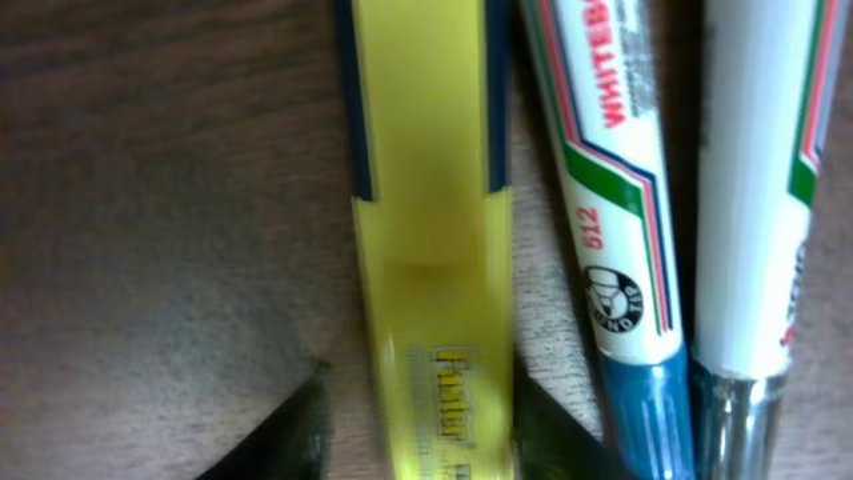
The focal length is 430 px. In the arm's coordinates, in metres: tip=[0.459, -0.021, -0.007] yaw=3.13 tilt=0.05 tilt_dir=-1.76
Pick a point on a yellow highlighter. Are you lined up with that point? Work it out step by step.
Yellow highlighter: at (424, 55)
Where the gripper would land: (421, 397)
Gap right in the image ≈ 0.000 m
Gap up in the image ≈ 0.068 m
Image right, in the arm's axes = (cos(yaw), sin(yaw)) = (cos(3.13), sin(3.13)) = (-1.000, 0.012)
Image up, in the arm's axes = (-sin(yaw), cos(yaw)) = (-0.012, -1.000)
Move = gap right * image right + gap up * image up = 0.000 * (-1.000, 0.012) + 0.068 * (-0.012, -1.000) = (-0.001, -0.068) m
Goal = tip + move = (0.459, -0.021) + (-0.001, -0.068) = (0.458, -0.089) m
Distance to move = sqrt((-0.001)^2 + (-0.068)^2) = 0.068 m
Lined up (within 0.02 m)? 0.068 >= 0.02, so no
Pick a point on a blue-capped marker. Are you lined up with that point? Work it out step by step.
Blue-capped marker: at (591, 47)
Where the gripper would land: (421, 397)
Gap right in the image ≈ 0.022 m
Gap up in the image ≈ 0.069 m
Image right, in the arm's axes = (cos(yaw), sin(yaw)) = (cos(3.13), sin(3.13)) = (-1.000, 0.012)
Image up, in the arm's axes = (-sin(yaw), cos(yaw)) = (-0.012, -1.000)
Move = gap right * image right + gap up * image up = 0.022 * (-1.000, 0.012) + 0.069 * (-0.012, -1.000) = (-0.023, -0.069) m
Goal = tip + move = (0.459, -0.021) + (-0.023, -0.069) = (0.436, -0.090) m
Distance to move = sqrt((-0.023)^2 + (-0.069)^2) = 0.073 m
Lined up (within 0.02 m)? 0.073 >= 0.02, so no
